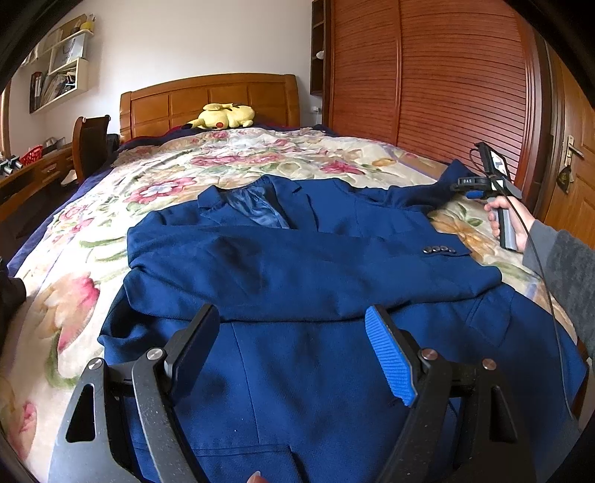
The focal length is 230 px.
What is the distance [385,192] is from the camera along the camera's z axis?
400 mm

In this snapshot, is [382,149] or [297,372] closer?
[297,372]

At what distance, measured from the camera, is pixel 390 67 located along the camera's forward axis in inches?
32.04

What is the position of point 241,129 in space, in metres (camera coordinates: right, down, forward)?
(-0.321, -0.787, 1.326)

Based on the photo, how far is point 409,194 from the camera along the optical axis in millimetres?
378

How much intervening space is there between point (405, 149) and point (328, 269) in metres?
1.000

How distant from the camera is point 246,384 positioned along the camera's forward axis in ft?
0.454

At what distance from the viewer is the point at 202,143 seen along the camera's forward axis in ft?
3.817

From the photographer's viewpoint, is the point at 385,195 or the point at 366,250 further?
the point at 385,195

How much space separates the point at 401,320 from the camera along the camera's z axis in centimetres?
17.9

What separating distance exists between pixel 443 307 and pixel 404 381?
15.6cm

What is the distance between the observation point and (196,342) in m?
0.083

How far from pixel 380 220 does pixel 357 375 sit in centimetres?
26.1

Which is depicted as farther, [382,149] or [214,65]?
[214,65]

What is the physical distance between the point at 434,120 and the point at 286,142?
71.5 centimetres

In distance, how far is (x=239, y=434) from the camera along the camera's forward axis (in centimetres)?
10.6

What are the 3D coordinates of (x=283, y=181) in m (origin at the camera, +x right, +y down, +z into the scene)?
(-0.016, -0.145, 0.466)

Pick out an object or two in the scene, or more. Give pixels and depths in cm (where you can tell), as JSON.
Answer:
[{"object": "wooden headboard", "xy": [208, 96], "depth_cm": 133.9}, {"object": "chair", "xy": [91, 145]}, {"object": "navy blue suit jacket", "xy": [298, 267], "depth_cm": 25.1}, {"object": "yellow plush toy", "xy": [224, 116], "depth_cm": 129.1}, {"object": "slatted wooden wardrobe", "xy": [427, 81], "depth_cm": 66.4}, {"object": "door", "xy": [573, 155]}]
